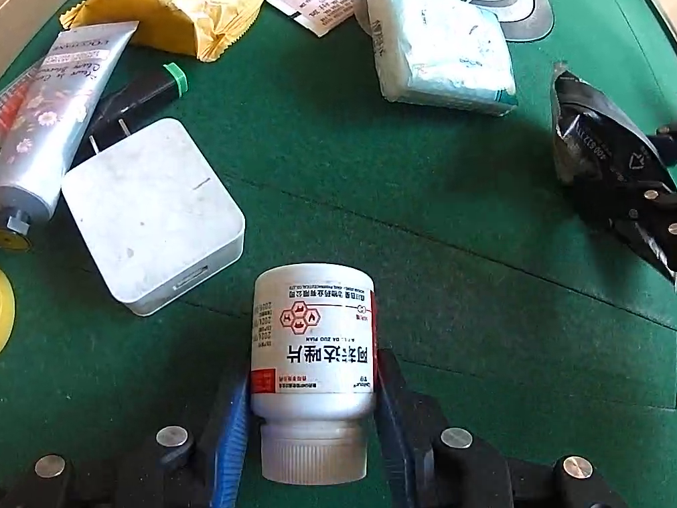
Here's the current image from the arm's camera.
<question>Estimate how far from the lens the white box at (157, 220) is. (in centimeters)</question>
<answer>11.8 cm</answer>
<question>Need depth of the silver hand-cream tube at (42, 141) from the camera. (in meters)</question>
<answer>0.112 m</answer>
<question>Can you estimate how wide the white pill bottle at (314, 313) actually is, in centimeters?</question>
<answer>3.2 cm</answer>
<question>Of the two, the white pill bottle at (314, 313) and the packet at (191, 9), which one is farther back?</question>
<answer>the packet</answer>
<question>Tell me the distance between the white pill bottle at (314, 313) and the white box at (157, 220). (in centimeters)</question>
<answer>5.6 cm</answer>
